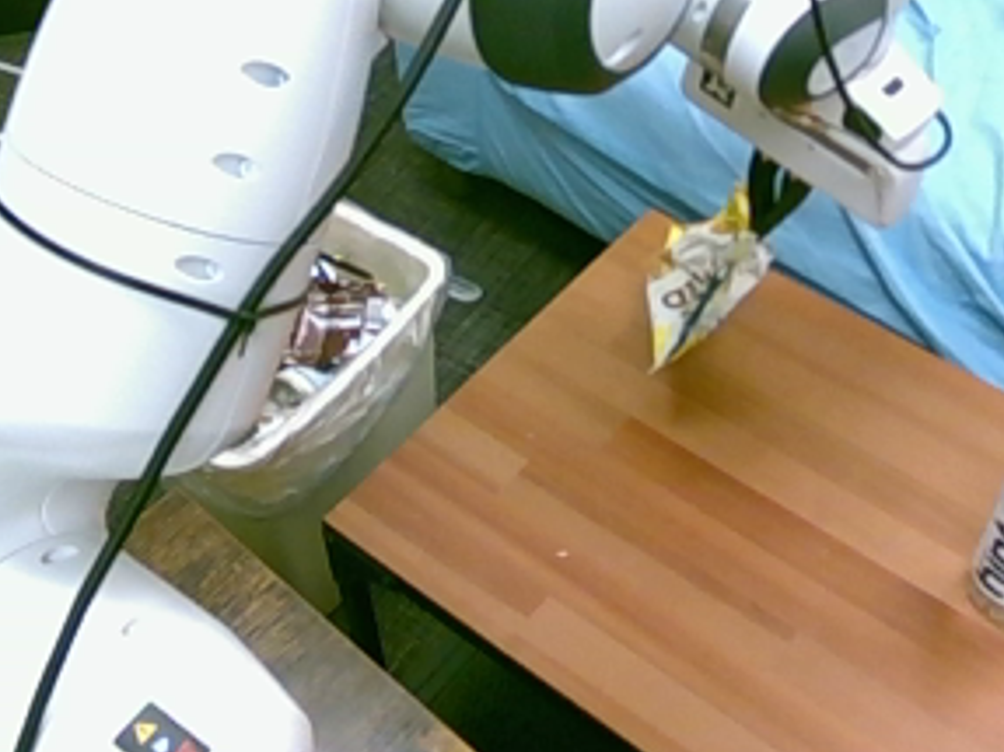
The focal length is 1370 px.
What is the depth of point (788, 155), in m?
1.02
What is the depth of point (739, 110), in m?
1.03
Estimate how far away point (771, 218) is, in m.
1.08
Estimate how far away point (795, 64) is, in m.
0.82
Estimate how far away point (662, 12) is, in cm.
46.4
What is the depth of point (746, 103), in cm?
102.6
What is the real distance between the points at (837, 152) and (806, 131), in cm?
2.9
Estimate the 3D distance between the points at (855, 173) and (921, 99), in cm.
7.2
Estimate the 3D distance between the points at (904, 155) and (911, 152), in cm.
0.8
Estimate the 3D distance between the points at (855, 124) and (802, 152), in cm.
7.7
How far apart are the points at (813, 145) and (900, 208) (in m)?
0.08
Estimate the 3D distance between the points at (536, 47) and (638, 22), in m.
0.04
